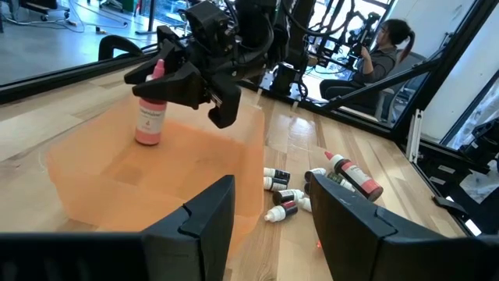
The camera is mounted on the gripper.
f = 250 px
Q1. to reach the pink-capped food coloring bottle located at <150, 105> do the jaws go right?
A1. Nope

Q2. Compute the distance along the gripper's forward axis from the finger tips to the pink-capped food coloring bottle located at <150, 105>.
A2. ~0.223m

